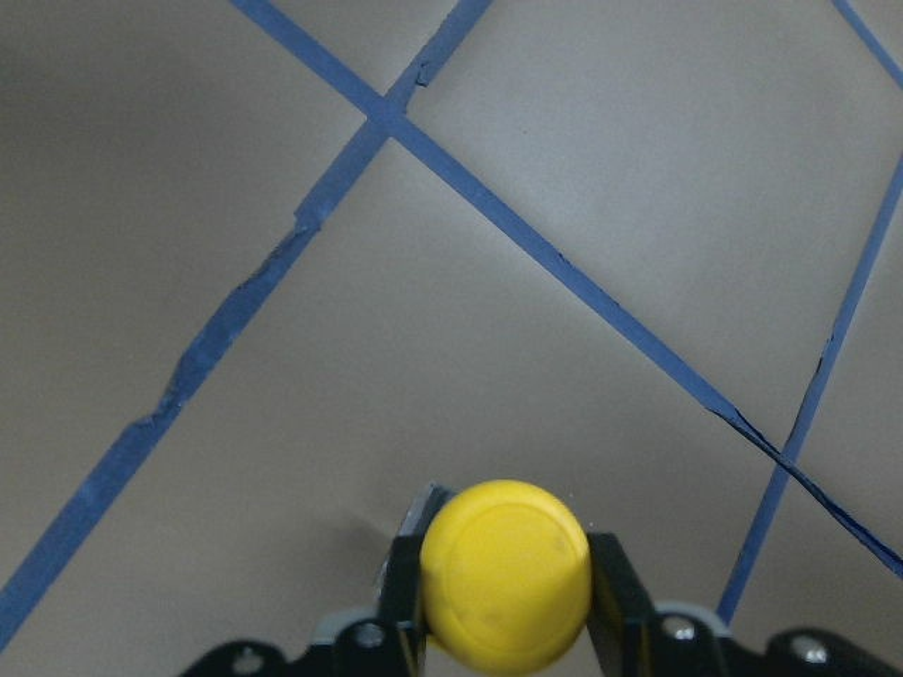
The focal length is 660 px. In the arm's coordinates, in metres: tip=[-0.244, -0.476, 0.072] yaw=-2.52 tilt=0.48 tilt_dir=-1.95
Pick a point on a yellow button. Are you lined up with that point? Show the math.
Yellow button: at (505, 550)
Where the gripper would land: (502, 574)
Offset right in the image ≈ -0.009 m
Offset up in the image ≈ 0.010 m
Image right, in the arm's axes = (cos(yaw), sin(yaw)) = (cos(-2.52), sin(-2.52)) = (-0.813, -0.582)
Image up, in the arm's axes = (-sin(yaw), cos(yaw)) = (0.582, -0.813)
Move = offset right · image right + offset up · image up = -0.009 · (-0.813, -0.582) + 0.010 · (0.582, -0.813) = (0.013, -0.003) m
Target = tip + move = (-0.244, -0.476) + (0.013, -0.003) = (-0.231, -0.479) m
Distance to move = √(0.013² + (-0.003)²) = 0.013 m
Lined up (within 0.02 m)? 0.013 < 0.02, so yes
